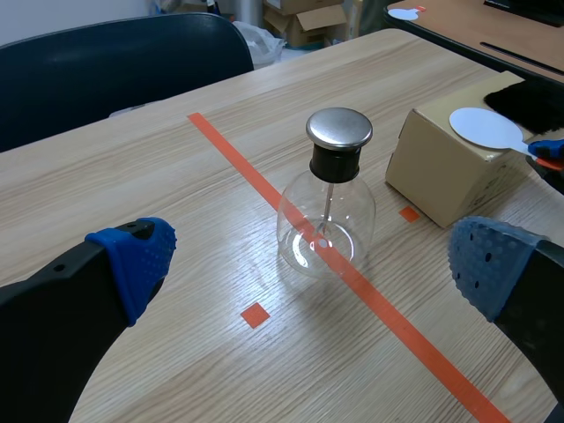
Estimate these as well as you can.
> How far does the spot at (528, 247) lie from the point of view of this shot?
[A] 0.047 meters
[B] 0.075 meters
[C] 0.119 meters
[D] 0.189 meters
B
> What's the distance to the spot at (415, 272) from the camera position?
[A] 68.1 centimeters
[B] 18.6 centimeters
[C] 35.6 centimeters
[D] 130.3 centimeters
C
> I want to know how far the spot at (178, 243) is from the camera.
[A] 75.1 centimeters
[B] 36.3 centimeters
B
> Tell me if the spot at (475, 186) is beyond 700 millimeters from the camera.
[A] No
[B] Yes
A
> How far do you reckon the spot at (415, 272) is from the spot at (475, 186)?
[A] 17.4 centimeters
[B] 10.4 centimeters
B
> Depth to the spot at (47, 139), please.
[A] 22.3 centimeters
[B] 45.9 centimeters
B
